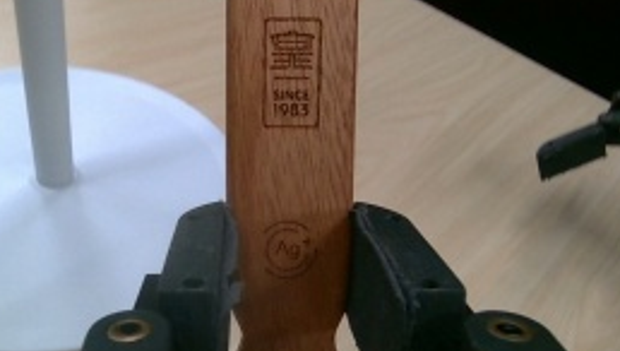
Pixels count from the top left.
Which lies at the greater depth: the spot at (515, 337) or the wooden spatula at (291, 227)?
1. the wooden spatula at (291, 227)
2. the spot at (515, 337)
1
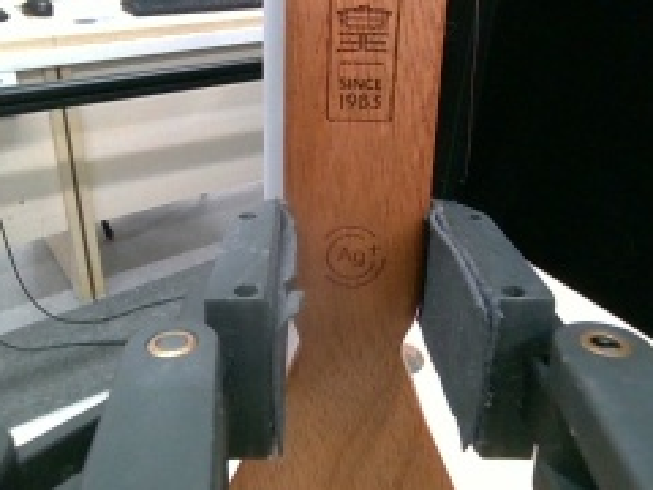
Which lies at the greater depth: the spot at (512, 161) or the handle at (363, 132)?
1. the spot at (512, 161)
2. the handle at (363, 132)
1
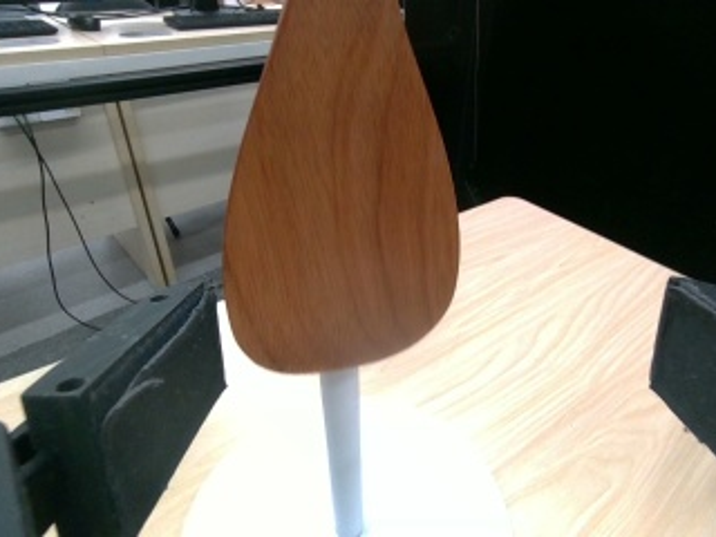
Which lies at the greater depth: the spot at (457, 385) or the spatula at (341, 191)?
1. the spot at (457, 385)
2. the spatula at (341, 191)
1
